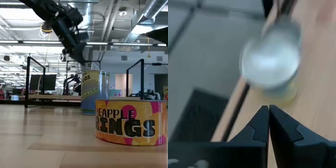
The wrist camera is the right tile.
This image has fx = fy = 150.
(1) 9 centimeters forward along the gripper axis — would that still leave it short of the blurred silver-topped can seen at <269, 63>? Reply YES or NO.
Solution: NO
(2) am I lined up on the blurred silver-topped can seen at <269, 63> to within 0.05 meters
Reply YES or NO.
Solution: YES
